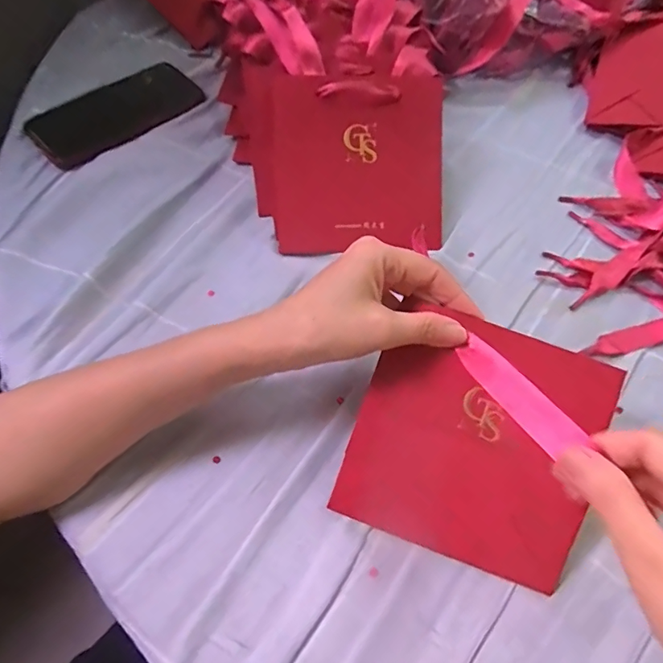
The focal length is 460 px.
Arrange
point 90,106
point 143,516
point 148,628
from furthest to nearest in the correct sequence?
point 90,106 → point 143,516 → point 148,628

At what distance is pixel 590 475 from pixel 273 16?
396mm

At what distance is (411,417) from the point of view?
0.28m

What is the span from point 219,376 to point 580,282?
306mm

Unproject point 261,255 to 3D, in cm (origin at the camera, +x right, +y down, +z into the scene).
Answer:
(-5.9, -6.4, 38.8)

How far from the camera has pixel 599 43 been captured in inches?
20.66

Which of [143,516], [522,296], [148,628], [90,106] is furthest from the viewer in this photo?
[90,106]

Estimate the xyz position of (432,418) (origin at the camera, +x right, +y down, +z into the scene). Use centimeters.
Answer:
(6.1, 5.2, 27.9)

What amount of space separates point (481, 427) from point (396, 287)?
0.322 ft

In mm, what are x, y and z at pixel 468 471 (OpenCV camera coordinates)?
(83, 84, 279)

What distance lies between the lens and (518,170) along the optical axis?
1.515 feet

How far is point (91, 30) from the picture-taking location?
52.9 cm

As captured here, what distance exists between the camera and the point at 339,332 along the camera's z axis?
245 millimetres

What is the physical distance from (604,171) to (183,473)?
47.1 centimetres

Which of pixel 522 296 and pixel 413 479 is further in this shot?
pixel 522 296

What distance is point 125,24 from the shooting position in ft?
1.79

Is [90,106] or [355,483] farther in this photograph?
[90,106]

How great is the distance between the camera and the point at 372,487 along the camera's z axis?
283mm

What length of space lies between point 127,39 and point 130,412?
0.50 meters

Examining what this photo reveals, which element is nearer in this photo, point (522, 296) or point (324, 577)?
point (324, 577)

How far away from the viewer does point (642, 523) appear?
187 mm

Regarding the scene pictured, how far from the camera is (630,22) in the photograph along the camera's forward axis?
49.8 cm

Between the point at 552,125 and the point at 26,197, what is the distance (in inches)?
20.60
